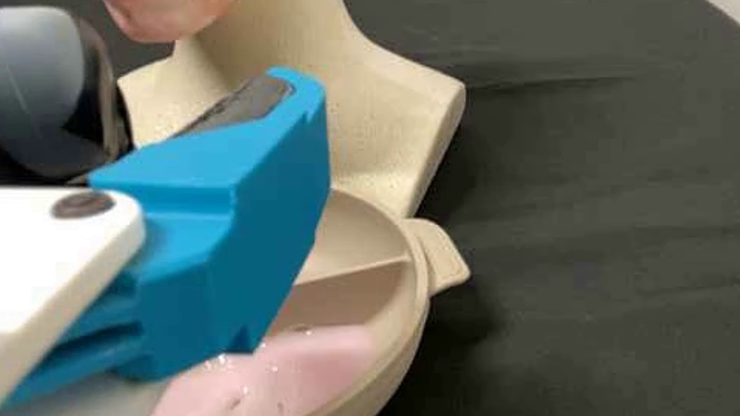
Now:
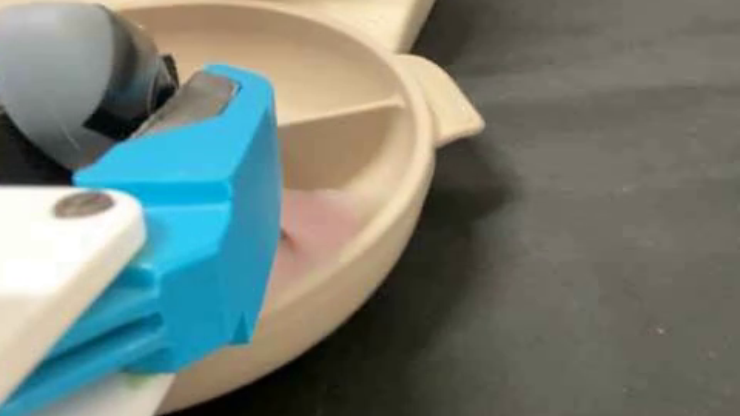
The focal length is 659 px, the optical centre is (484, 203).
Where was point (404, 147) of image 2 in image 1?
[409, 294]
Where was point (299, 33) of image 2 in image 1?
[336, 202]
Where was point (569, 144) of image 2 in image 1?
[546, 279]
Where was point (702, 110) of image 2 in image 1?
[656, 247]
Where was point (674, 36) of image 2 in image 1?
[639, 182]
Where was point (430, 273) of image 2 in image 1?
[431, 390]
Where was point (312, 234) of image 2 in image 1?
[341, 361]
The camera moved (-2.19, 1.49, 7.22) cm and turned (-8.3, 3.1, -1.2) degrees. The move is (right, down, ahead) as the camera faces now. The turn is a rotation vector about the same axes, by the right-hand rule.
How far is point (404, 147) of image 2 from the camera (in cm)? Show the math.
In image 1: (409, 294)
Lens distortion: small
Corrected for the turn = (409, 294) rotated by (8.3, -3.1, 1.2) degrees = (373, 196)
Shift in y = 196 − 147 = 49 px
Pixels from centre = 196 − 203 = -7 px
Depth = (focal length × move down − pixels from centre × move ahead) ÷ shift = (659 × 1.49 − (-7) × 7.22) ÷ 49 = (981.91 − (-50.54)) ÷ 49 = 1032.45 ÷ 49 = 21.1 cm
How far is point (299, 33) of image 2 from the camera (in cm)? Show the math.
In image 1: (336, 202)
Lens distortion: small
Corrected for the turn = (336, 202) rotated by (8.3, -3.1, 1.2) degrees = (297, 102)
Shift in y = 102 − 33 = 69 px
Pixels from centre = 102 − 203 = -101 px
Depth = (focal length × move down − pixels from centre × move ahead) ÷ shift = (659 × 1.49 − (-101) × 7.22) ÷ 69 = (981.91 − (-729.22)) ÷ 69 = 1711.13 ÷ 69 = 24.8 cm
